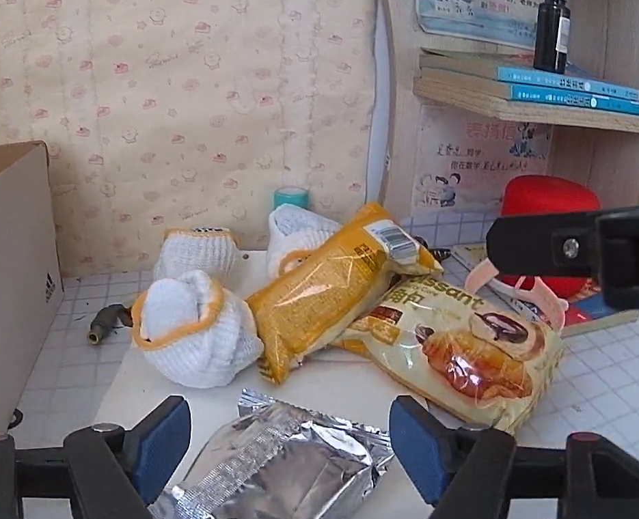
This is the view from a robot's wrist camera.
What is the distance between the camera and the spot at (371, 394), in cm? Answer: 26.8 centimetres
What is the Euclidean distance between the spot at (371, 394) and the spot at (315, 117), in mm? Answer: 219 millimetres
